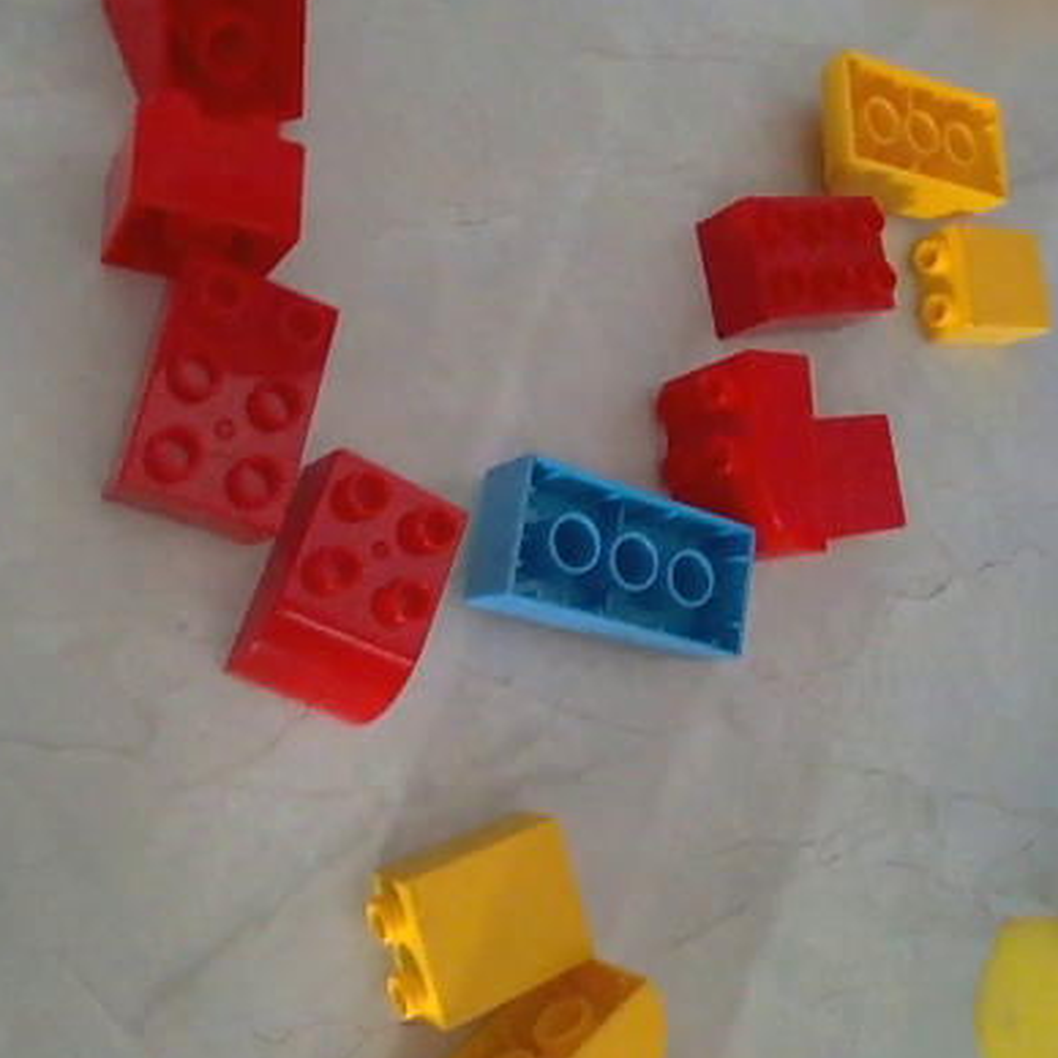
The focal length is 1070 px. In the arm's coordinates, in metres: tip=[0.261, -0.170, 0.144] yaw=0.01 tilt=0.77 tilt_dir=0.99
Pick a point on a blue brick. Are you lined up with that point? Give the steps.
Blue brick: pixel (612, 560)
Where the gripper would land if lowered vertically: (123, 852)
Offset right in the image ≈ 0.097 m
Offset up in the image ≈ 0.059 m
Image right, in the arm's axes = (cos(yaw), sin(yaw)) = (cos(0.01), sin(0.01)) = (1.000, 0.010)
Image up, in the arm's axes = (-sin(yaw), cos(yaw)) = (-0.010, 1.000)
Move = offset right · image right + offset up · image up = 0.097 · (1.000, 0.010) + 0.059 · (-0.010, 1.000) = (0.096, 0.060) m
Goal = tip + move = (0.261, -0.170) + (0.096, 0.060) = (0.357, -0.110) m
Distance to move = √(0.096² + 0.060²) = 0.113 m
Lined up (within 0.02 m)? 0.113 ≥ 0.02, so no
